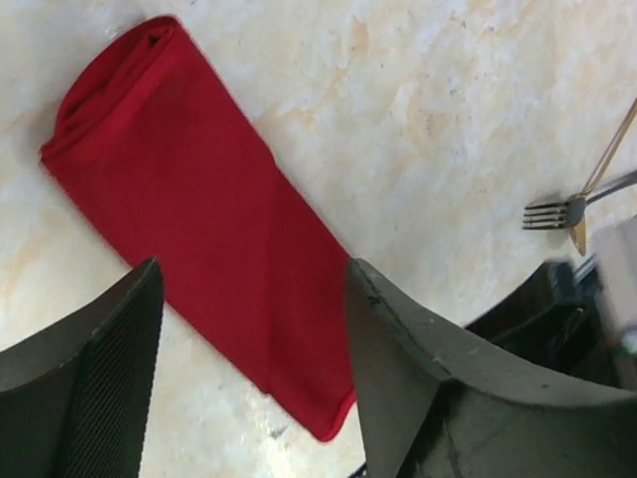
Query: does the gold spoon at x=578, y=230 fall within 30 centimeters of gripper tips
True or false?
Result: False.
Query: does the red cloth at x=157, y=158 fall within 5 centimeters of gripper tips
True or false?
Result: False.
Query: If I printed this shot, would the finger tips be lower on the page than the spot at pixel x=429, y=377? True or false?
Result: False.
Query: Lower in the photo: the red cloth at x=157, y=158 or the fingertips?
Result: The fingertips.
